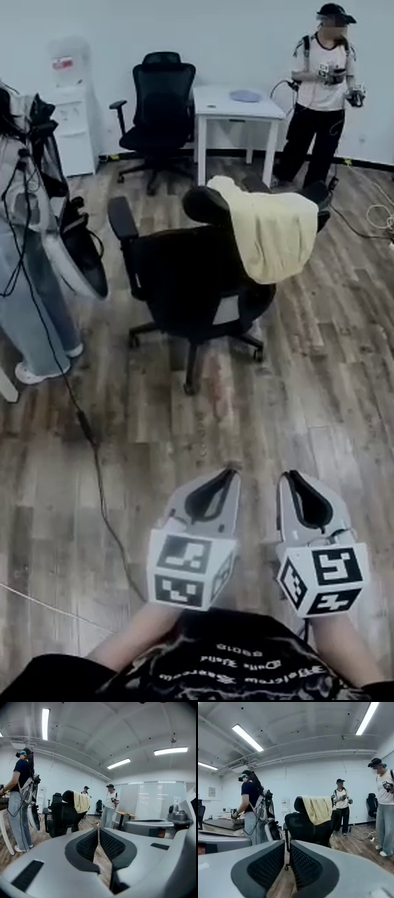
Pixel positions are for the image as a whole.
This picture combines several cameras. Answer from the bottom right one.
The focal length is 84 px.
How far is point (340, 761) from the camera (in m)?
2.926
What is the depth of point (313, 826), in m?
0.727
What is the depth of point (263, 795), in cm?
111.3
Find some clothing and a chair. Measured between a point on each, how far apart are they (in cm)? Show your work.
Clothing: at (319, 808), depth ≈ 52.5 cm
Chair: at (305, 822), depth ≈ 70.6 cm
Offset in the image plane ≈ 14.8 cm
Depth offset = 70.6 - 52.5 = 18.1 cm
Straight-line distance = √(offset in the image plane² + depth offset²) = √(14.8² + 18.1²) = 23.4 cm
